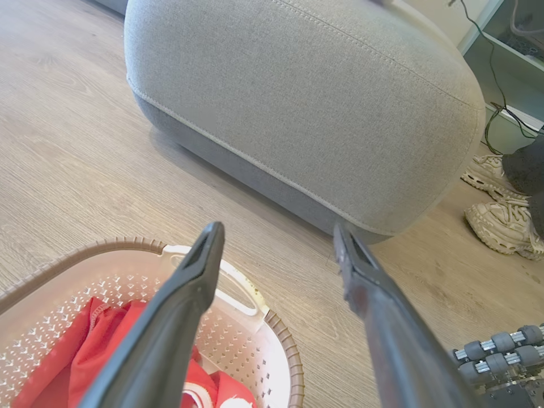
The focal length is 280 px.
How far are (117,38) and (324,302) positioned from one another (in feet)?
3.115

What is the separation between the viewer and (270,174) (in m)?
0.461

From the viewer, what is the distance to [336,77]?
1.127 feet

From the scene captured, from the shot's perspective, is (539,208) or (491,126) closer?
(539,208)

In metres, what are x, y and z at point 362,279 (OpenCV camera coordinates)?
(0.026, 0.022, 0.080)

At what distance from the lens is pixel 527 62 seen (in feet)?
3.826

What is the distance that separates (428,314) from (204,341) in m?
0.428

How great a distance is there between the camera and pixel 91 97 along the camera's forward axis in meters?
0.619

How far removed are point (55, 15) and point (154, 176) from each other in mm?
717

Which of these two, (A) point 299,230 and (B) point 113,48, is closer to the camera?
(A) point 299,230

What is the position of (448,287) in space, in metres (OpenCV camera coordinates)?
(0.386, 0.184, 0.590)

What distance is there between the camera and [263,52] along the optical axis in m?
0.363

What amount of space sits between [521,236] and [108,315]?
956mm

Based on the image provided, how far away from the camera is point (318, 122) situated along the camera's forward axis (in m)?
0.378

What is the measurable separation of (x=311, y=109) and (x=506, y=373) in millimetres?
398

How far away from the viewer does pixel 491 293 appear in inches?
24.62

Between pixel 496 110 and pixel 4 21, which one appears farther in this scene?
pixel 496 110

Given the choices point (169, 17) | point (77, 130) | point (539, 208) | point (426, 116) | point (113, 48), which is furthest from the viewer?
point (113, 48)

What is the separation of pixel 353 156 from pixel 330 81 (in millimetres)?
105

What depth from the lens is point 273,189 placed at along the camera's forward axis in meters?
0.495

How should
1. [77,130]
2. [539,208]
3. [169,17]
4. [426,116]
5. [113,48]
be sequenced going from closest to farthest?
1. [426,116]
2. [169,17]
3. [77,130]
4. [539,208]
5. [113,48]

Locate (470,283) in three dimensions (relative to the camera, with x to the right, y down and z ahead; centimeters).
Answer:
(46.4, 18.6, 62.4)

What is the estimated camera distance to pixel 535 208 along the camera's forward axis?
0.679 m
